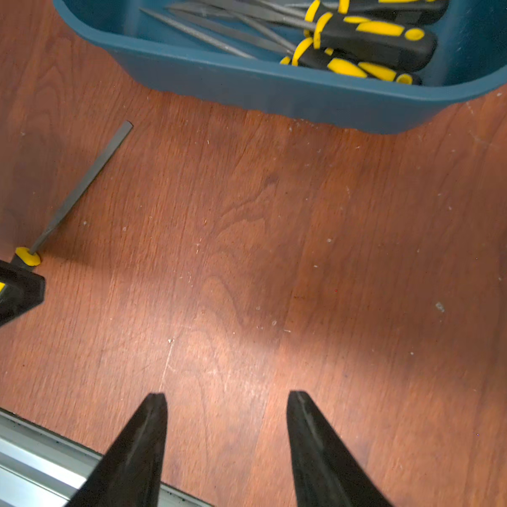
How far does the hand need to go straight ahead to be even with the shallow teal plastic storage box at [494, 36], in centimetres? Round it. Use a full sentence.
The forward offset of the shallow teal plastic storage box at [494, 36] from the gripper's fingertips along the approach axis is 12 centimetres.

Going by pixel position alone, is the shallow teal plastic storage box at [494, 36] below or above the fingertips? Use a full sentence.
The shallow teal plastic storage box at [494, 36] appears above the fingertips in the shot.

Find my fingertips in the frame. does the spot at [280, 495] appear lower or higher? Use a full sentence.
In the frame, the spot at [280, 495] appears lower than the fingertips.

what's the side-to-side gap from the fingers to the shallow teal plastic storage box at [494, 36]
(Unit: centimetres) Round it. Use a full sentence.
The side-to-side move that centers the gripper on the shallow teal plastic storage box at [494, 36] is 13 centimetres to the right.

